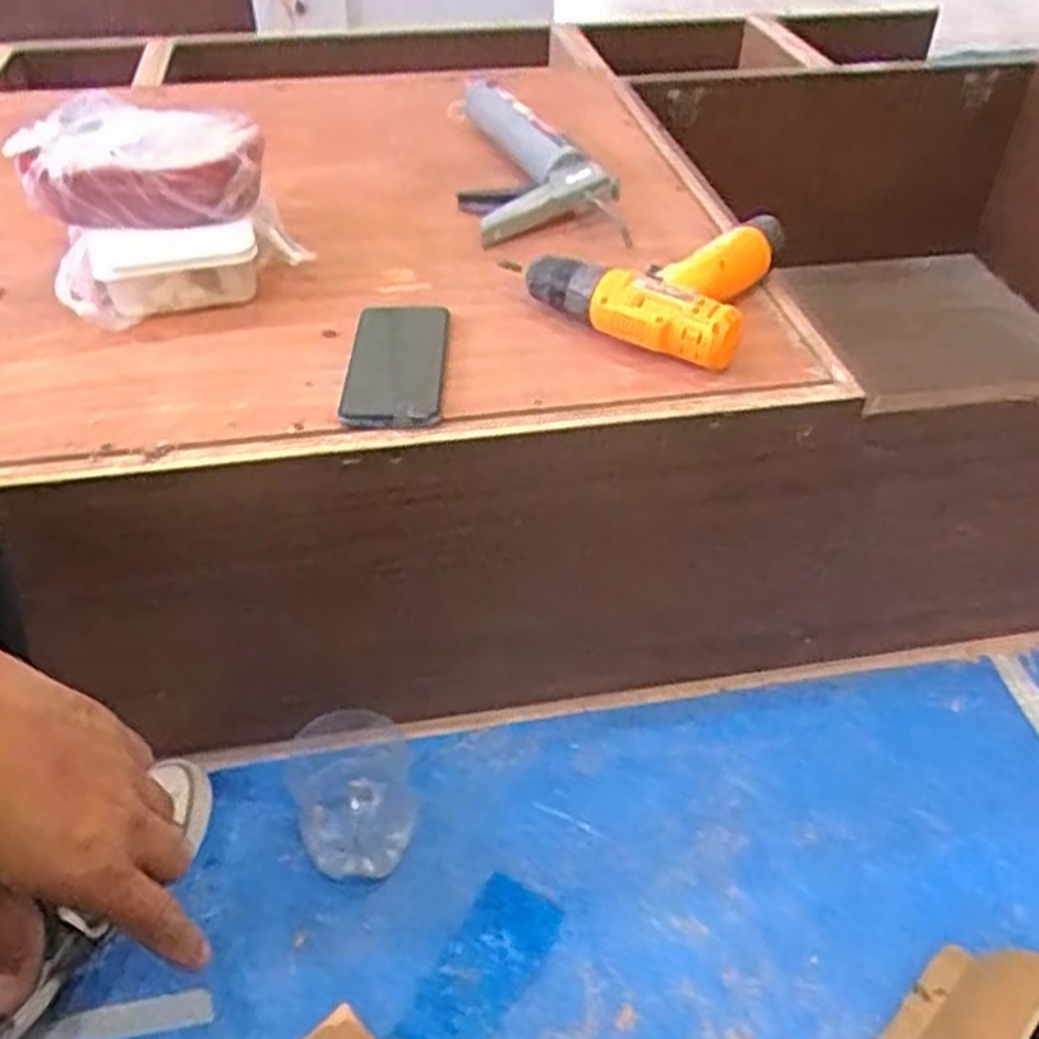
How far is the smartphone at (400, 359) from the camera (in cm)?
73.4
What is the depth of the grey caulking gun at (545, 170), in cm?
102.5
